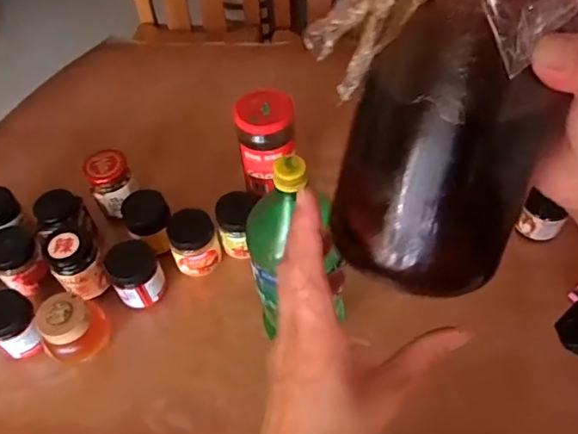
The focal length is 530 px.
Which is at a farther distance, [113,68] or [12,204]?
[113,68]

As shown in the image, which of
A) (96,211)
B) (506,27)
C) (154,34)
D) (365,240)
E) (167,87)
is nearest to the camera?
(506,27)

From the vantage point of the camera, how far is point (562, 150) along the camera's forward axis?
10.74 inches

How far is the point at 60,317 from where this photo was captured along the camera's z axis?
25.13 inches

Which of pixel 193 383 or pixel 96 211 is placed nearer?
pixel 193 383

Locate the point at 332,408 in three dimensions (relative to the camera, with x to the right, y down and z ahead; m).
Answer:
(0.021, 0.094, 0.254)

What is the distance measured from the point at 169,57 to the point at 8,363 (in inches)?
25.63

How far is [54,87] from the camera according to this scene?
1.083m

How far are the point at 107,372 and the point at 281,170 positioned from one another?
42.0 centimetres

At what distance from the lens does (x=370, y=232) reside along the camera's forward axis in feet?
0.863

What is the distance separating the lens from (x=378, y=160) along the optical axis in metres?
0.262

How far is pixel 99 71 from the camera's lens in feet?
3.537

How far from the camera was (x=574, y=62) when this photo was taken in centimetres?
21.4

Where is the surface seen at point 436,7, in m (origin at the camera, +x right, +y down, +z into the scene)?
(0.064, -0.090, 0.232)

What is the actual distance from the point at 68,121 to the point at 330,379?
2.969 feet

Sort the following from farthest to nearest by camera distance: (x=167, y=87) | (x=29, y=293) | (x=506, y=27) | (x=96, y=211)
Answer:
(x=167, y=87) → (x=96, y=211) → (x=29, y=293) → (x=506, y=27)

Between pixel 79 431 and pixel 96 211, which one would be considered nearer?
pixel 79 431

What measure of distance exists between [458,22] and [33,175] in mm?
866

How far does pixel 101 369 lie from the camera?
0.700 meters

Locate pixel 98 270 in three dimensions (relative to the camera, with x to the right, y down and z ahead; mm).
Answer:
(-262, 75, 722)

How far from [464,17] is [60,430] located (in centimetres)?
65.3

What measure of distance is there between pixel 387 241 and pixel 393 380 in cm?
7.1

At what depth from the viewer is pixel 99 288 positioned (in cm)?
73.9
